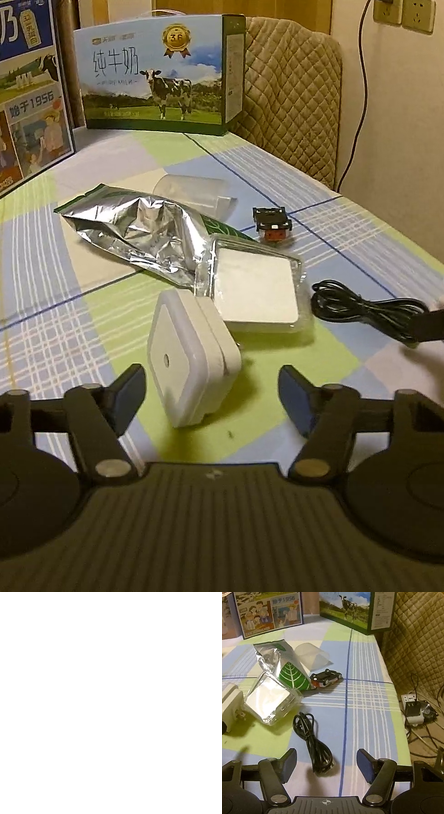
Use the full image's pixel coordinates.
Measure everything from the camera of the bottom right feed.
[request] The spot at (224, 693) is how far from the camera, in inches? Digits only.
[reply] 7.7
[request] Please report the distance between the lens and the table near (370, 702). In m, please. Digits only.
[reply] 0.268
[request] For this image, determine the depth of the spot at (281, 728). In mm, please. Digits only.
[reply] 230
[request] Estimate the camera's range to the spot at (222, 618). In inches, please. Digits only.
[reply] 17.3
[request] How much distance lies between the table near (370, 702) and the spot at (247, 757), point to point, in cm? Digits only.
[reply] 20.9
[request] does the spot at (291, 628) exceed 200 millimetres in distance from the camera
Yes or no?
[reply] yes
